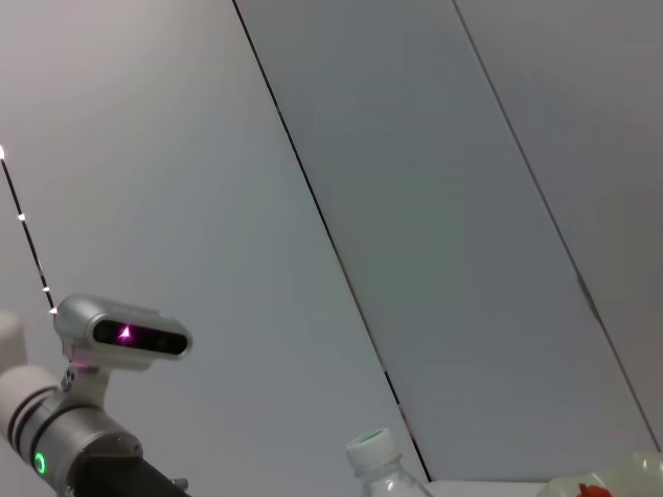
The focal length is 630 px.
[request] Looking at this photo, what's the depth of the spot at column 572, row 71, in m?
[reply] 0.586 m
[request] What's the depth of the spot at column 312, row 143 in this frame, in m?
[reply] 0.981 m
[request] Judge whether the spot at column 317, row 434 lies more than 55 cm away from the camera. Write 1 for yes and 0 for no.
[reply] 1
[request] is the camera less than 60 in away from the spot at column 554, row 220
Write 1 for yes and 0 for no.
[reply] 1
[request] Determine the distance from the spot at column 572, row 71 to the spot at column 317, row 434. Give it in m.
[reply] 0.595 m
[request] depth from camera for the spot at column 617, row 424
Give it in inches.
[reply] 25.6 in
